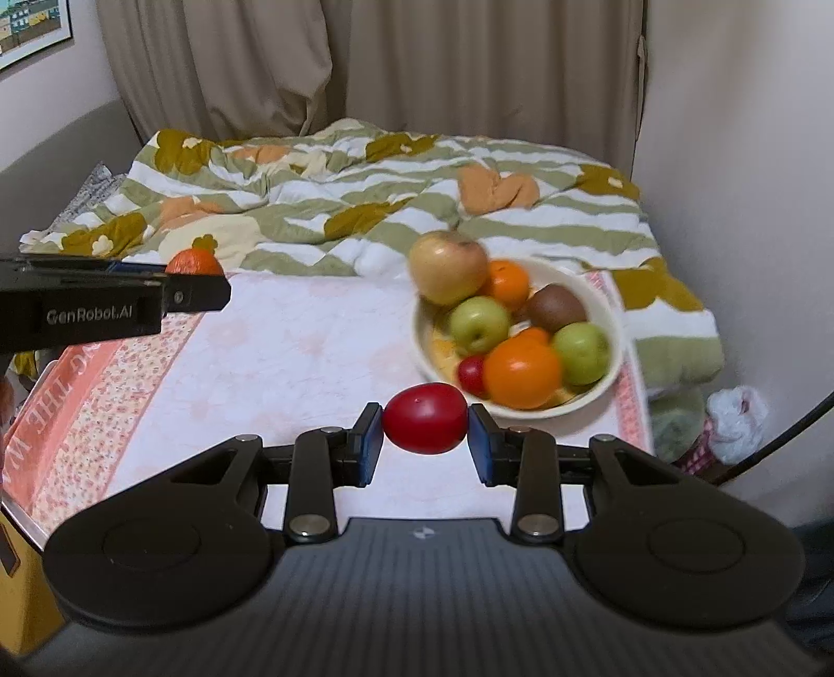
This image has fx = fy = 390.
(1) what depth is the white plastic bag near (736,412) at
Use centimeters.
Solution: 56.1 cm from the camera.
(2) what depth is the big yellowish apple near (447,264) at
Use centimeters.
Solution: 32.9 cm from the camera.
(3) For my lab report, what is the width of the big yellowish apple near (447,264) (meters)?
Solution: My estimate is 0.068 m.
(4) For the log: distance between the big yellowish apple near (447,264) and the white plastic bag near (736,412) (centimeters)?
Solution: roughly 67.7 cm
